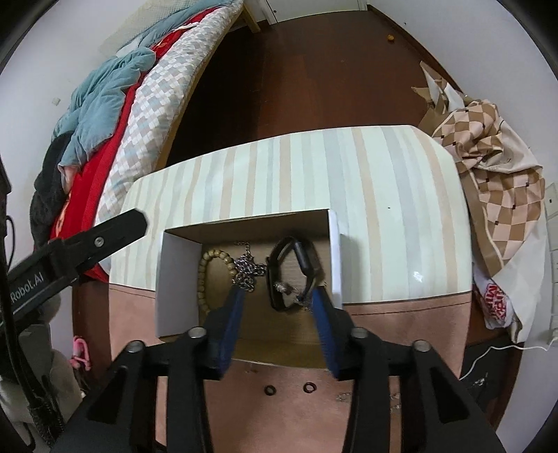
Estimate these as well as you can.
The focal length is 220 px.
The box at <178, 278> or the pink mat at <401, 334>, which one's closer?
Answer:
pink mat
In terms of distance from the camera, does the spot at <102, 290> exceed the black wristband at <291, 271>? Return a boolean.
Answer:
True
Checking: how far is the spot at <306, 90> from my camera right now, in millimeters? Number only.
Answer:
875
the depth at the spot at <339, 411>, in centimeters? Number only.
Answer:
17.0
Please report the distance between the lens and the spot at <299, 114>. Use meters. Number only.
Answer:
0.848
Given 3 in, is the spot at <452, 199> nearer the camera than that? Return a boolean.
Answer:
False
